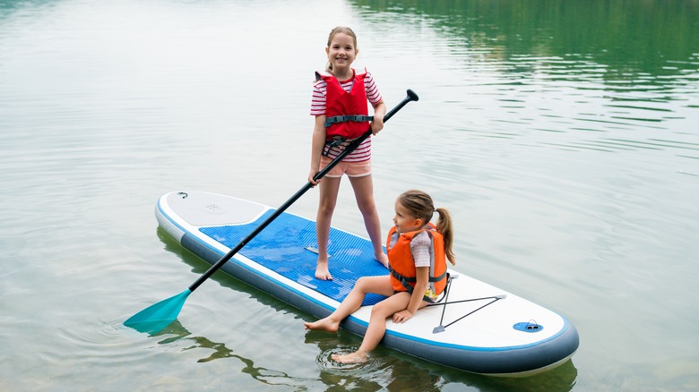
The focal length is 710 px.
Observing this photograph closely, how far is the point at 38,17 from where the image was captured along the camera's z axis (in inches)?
1065

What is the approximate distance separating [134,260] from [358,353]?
238 centimetres

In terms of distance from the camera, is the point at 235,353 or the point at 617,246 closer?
the point at 235,353

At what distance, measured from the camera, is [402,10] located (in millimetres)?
29547

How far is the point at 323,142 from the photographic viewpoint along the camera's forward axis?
4797 millimetres

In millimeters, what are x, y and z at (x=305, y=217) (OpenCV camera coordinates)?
(-388, 192, 6180)

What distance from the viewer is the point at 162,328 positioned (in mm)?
4676

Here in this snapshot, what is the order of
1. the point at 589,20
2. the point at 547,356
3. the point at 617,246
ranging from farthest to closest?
the point at 589,20, the point at 617,246, the point at 547,356

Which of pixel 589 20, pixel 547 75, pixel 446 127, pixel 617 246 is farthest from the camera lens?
pixel 589 20

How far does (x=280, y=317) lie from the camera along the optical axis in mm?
4809

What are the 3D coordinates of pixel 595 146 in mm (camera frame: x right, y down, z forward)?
(3107, -628, 8930)

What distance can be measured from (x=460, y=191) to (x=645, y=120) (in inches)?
175

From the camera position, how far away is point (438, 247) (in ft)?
14.0

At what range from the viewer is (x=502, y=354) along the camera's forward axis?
12.8 ft

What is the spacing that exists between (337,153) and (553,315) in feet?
5.76

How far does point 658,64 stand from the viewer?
15.5 meters

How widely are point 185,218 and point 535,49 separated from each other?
46.2ft

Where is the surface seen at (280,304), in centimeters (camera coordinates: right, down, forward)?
(-49, 77, 497)

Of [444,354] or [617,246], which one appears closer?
[444,354]

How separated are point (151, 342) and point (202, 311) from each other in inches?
20.2

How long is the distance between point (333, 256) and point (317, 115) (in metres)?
1.14

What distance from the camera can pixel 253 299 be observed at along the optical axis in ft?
16.6

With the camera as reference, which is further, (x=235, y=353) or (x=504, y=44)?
(x=504, y=44)
